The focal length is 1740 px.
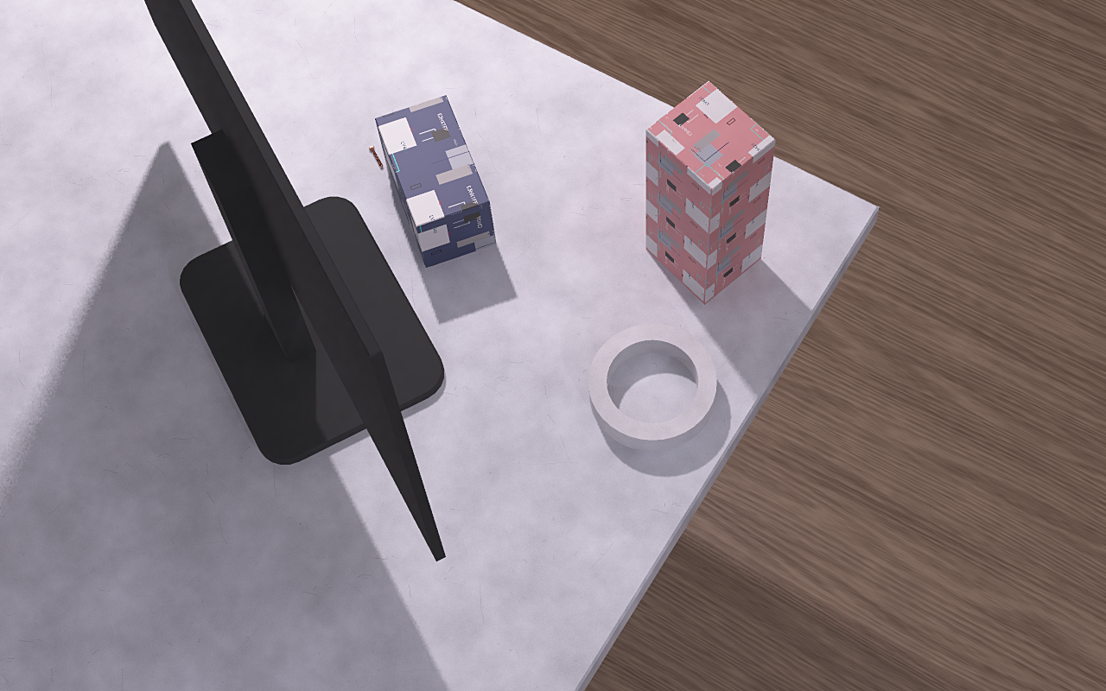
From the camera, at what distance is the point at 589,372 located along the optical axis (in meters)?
1.44

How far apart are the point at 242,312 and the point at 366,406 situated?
1.093 feet

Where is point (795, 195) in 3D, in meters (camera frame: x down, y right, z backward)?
(-0.133, 0.215, -1.537)

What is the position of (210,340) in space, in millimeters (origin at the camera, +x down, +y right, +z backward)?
(-4, -294, -1490)

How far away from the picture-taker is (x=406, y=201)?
1.47m

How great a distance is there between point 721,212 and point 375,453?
35.1 cm

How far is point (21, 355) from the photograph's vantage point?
1.50m

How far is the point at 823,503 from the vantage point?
7.163 feet

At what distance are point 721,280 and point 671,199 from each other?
0.11m

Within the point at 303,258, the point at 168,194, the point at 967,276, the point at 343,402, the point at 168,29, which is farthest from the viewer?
the point at 967,276

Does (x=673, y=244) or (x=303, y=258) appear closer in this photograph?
(x=303, y=258)

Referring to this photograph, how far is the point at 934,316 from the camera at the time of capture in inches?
90.20

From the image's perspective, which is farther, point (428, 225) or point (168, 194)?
point (168, 194)

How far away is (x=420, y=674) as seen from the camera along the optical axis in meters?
1.36

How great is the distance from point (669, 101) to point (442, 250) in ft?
3.36

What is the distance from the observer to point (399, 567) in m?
1.40

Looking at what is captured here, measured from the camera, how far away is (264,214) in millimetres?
1286

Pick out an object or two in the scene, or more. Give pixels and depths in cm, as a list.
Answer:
- box (436,180): 147.5 cm
